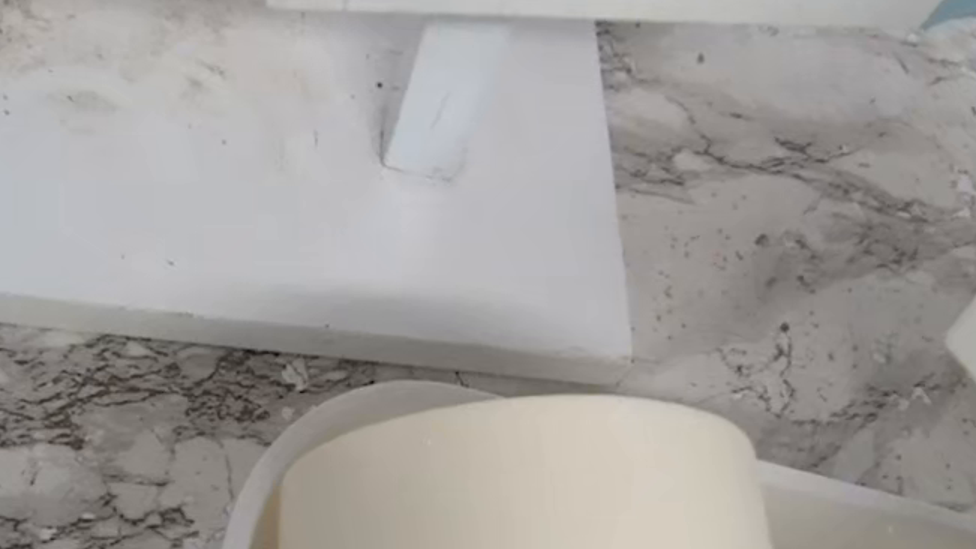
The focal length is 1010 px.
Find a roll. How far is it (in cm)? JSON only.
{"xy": [510, 531], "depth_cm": 19.3}
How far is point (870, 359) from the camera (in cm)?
38.2
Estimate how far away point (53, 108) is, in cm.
32.1
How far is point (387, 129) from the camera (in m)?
0.335
